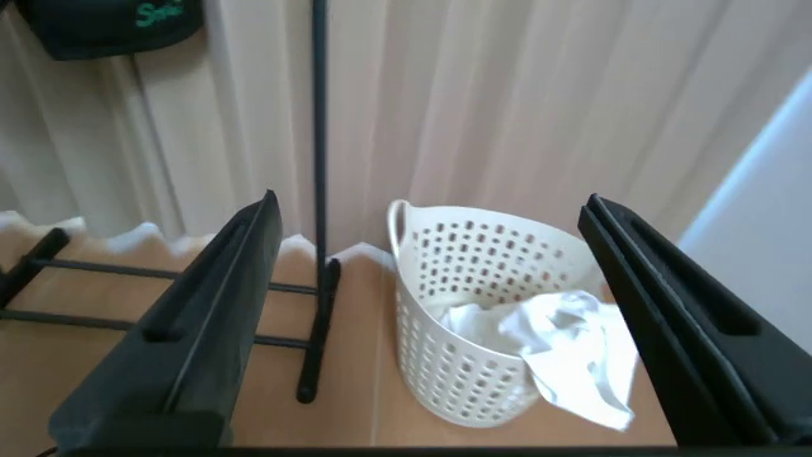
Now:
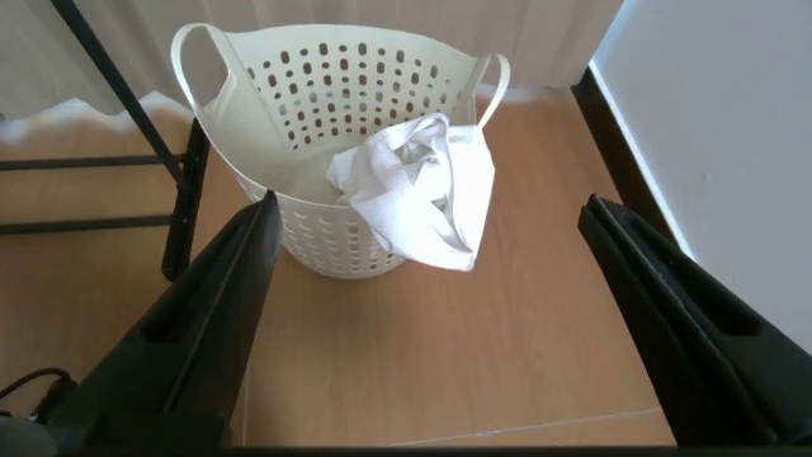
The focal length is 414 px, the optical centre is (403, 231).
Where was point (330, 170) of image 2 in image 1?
[445, 320]
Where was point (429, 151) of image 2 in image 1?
[579, 321]
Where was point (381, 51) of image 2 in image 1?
[514, 232]
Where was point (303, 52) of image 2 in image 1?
[454, 225]
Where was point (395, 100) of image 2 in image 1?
[514, 271]
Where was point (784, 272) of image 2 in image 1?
out of view
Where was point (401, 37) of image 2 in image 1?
[534, 225]
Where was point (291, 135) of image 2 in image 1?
[422, 286]
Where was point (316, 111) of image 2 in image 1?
[446, 270]
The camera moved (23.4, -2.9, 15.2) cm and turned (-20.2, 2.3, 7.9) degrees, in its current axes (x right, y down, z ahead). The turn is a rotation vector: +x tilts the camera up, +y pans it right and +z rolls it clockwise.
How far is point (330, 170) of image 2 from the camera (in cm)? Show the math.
Same point in image 1: (445, 320)
Lens distortion: small
With the camera's turn undone = (445, 320) rotated by (20.2, -2.3, -7.9) degrees = (429, 167)
Shift in x = 429 - 330 = 99 px
Pixels from centre = 429 - 403 = 26 px
Depth = (focal length · move right - pixels from centre · move ahead) / shift = (414 · 23.4 - 26 · 15.2) / 99 = (9687.6 - 395.2) / 99 = 9292.4 / 99 = 93.9 cm
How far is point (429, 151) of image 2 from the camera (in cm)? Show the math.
Same point in image 1: (579, 321)
Lens distortion: small
With the camera's turn undone = (579, 321) rotated by (20.2, -2.3, -7.9) degrees = (559, 150)
Shift in x = 559 - 429 = 130 px
Pixels from centre = 559 - 403 = 156 px
Depth = (focal length · move right - pixels from centre · move ahead) / shift = (414 · 23.4 - 156 · 15.2) / 130 = (9687.6 - 2371.2) / 130 = 7316.4 / 130 = 56.3 cm
